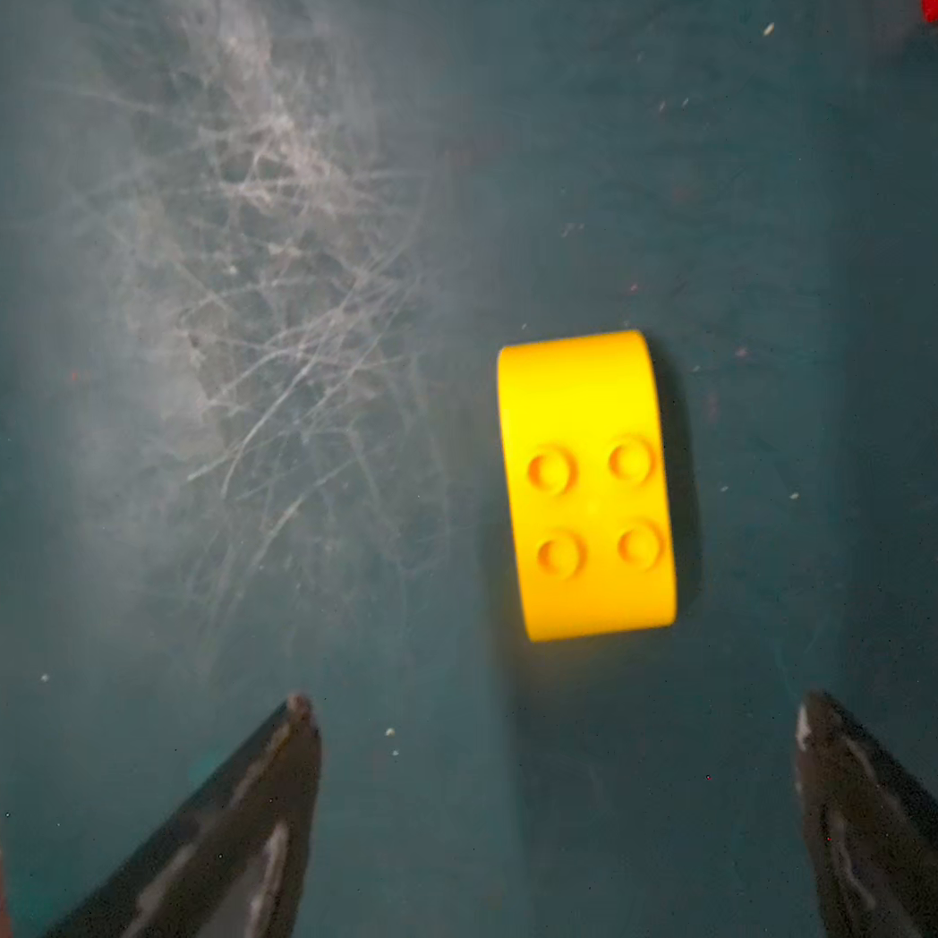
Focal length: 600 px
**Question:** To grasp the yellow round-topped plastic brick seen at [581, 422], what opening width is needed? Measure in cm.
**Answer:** ~3.3 centimetres

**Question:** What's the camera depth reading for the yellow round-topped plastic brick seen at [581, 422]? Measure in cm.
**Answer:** ~12.5 centimetres

